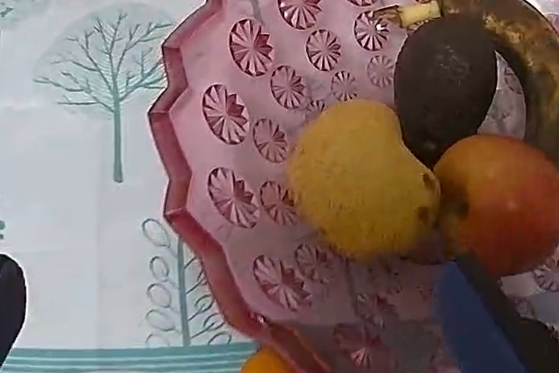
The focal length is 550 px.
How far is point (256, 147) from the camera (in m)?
0.26
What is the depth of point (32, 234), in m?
0.27
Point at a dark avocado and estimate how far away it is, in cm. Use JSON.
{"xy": [444, 87], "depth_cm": 26.2}
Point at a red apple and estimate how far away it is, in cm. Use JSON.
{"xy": [507, 213], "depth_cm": 21.2}
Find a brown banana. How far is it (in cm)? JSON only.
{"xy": [543, 60], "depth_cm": 26.4}
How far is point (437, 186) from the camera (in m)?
0.22
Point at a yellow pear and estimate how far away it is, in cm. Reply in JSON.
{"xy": [358, 182], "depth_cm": 21.7}
